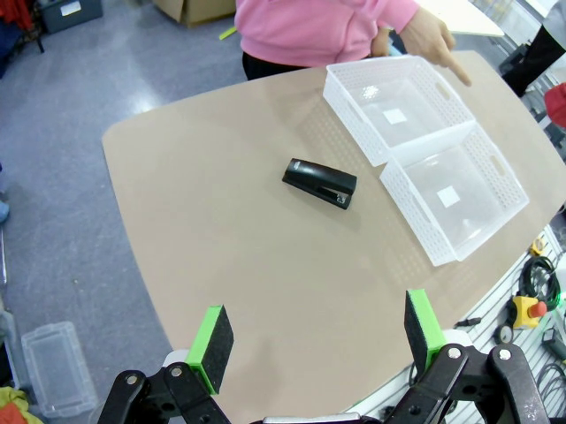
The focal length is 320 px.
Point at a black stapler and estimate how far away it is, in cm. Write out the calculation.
Location: (320, 183)
Opposite edges: (286, 169), (353, 194)
Size in pixels = √((353 − 286)² + (194 − 169)²) = 72 px
Physical size ≈ 11.2 cm
Depth = focal length × physical size ÷ size in pixels = 320 × 11.2 ÷ 72 = 49.8 cm
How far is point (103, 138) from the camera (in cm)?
51.0
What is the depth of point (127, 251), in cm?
133.6
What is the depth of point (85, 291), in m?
1.22
